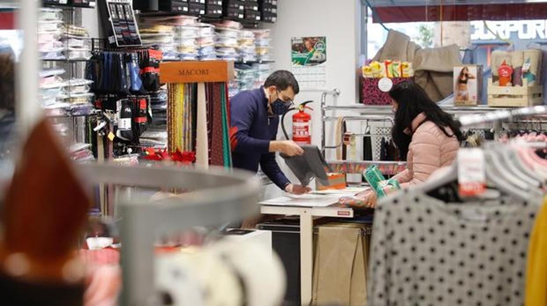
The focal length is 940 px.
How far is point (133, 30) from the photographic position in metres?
7.40

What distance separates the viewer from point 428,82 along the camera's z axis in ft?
30.7

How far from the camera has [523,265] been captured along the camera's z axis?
2.63m

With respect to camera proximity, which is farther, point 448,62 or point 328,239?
point 448,62

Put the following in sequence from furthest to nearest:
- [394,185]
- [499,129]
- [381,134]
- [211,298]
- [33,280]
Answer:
[381,134] > [394,185] > [499,129] > [211,298] > [33,280]

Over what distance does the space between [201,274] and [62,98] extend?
5116 mm

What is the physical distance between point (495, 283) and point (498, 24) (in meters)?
7.45

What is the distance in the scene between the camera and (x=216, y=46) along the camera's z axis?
8945mm

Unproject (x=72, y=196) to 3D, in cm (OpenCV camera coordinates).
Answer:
(-30, 6, 140)

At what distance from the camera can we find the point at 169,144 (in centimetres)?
519

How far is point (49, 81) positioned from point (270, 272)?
499 centimetres

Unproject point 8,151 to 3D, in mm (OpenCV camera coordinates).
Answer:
(-706, -5, 2514)

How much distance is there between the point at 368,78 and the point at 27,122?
7.41m

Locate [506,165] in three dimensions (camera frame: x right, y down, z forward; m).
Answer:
(0.69, 0.04, 2.79)

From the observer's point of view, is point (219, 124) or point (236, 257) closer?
point (236, 257)

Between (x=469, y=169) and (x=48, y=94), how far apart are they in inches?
173

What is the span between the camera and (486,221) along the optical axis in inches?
104

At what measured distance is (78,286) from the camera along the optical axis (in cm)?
145

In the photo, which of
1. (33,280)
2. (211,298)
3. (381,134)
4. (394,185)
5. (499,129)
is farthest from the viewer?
(381,134)

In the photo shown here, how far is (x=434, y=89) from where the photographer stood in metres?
9.33

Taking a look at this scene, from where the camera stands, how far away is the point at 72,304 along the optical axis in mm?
1454

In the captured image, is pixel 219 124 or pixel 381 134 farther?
pixel 381 134

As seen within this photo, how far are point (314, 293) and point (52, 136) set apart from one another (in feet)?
17.0
